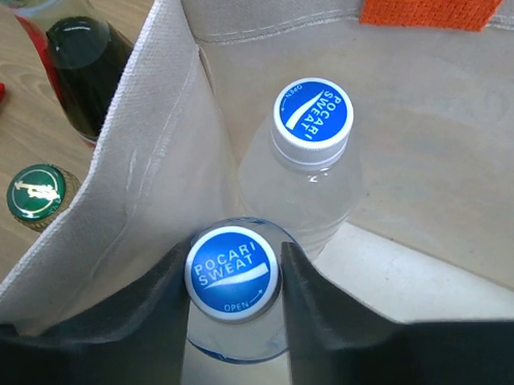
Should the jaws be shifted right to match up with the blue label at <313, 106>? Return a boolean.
True
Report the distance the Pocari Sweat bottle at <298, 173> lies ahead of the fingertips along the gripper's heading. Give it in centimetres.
Approximately 3.3 centimetres
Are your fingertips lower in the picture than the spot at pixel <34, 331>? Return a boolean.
False
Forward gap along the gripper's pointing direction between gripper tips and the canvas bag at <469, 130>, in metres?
Approximately 0.069 metres
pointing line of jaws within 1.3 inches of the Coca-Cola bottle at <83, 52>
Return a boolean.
False
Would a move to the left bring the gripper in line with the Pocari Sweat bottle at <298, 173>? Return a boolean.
False
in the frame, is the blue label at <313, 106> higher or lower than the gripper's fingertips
Higher
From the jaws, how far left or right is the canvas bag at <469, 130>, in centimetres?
Right by 11.1 centimetres
